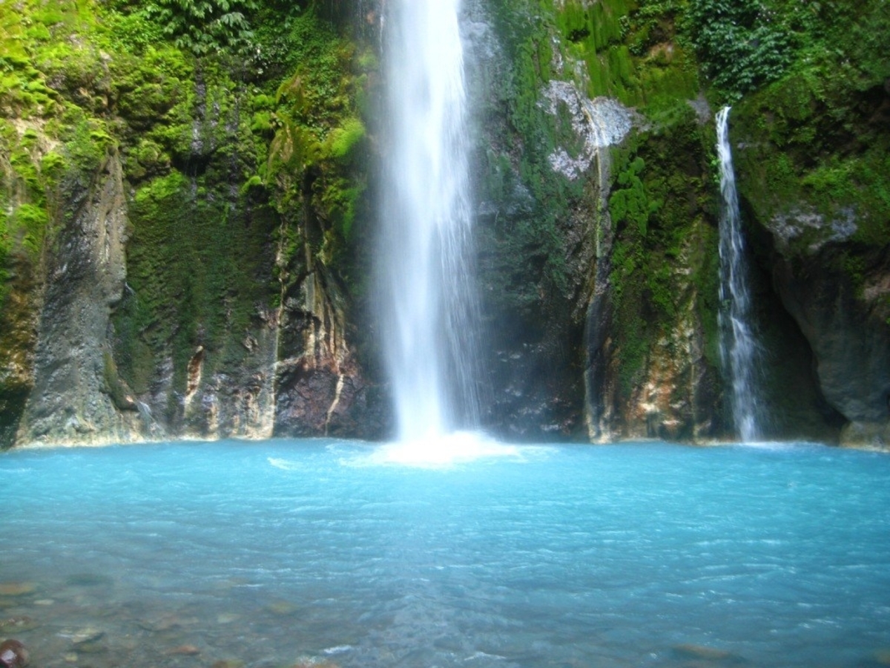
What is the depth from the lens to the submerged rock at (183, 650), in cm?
353.1
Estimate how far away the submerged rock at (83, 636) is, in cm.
365.4
